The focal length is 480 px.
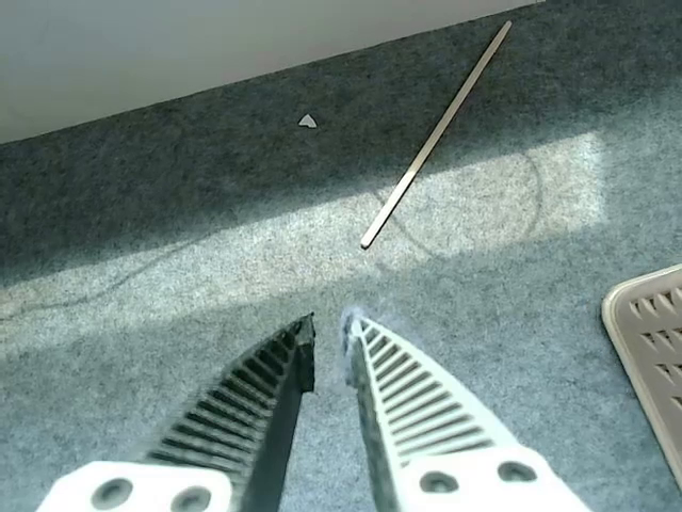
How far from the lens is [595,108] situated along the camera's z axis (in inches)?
12.27

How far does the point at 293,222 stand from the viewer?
301 millimetres

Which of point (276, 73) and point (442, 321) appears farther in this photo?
point (276, 73)

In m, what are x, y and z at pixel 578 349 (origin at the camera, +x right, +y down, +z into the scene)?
(0.131, 0.051, 0.266)

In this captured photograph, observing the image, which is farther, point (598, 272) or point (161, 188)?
point (161, 188)

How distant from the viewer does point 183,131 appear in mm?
327

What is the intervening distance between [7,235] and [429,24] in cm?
31.5

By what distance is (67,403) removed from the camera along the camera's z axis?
0.907 feet

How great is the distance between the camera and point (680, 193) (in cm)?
29.0

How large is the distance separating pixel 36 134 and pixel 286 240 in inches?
7.68

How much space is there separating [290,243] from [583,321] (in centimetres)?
17.5

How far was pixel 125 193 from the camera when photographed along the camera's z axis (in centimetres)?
31.6

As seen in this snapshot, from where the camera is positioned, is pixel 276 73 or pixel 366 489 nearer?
pixel 366 489

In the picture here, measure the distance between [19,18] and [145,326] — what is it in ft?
0.59

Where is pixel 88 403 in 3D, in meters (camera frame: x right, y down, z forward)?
(-0.144, 0.084, 0.276)

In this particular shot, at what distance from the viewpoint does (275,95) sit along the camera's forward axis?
0.33m

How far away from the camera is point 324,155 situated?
314mm

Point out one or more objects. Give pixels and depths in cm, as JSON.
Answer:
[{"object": "chopstick", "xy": [432, 140], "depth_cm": 31.1}]
